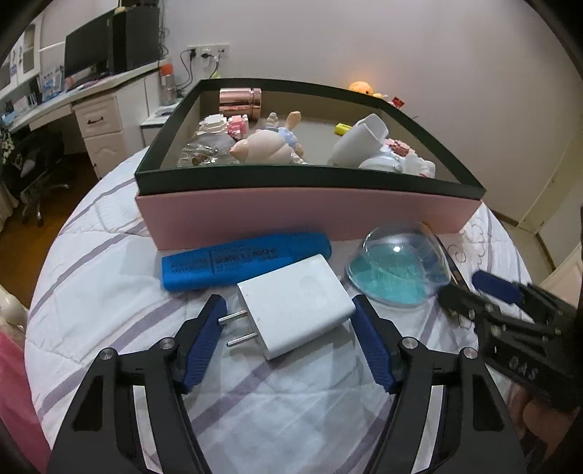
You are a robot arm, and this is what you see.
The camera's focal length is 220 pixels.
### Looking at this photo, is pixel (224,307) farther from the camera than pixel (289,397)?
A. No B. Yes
B. Yes

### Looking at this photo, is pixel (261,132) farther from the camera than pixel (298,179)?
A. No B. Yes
B. Yes

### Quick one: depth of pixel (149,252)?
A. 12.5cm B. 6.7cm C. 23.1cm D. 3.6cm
A. 12.5cm

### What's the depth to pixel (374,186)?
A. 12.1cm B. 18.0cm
A. 12.1cm

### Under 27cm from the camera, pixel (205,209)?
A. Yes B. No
A. Yes

